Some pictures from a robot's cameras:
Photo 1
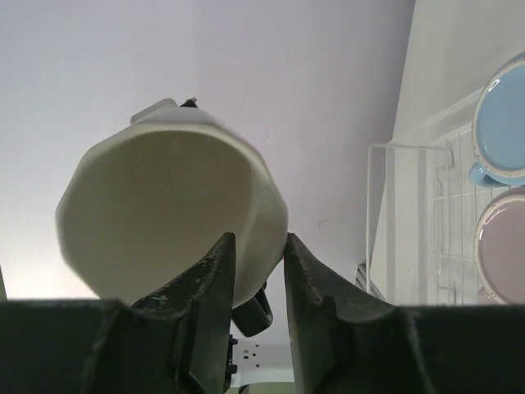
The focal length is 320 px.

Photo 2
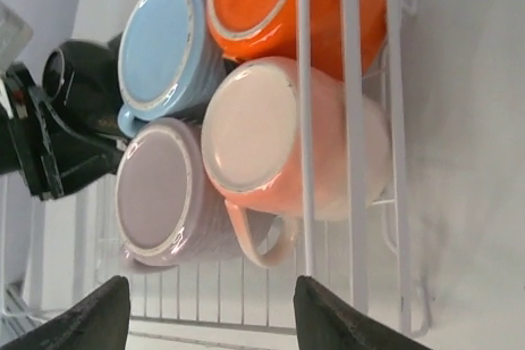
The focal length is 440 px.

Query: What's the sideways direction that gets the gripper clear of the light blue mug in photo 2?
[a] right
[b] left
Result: [a]
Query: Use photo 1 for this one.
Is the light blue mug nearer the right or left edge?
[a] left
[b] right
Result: [b]
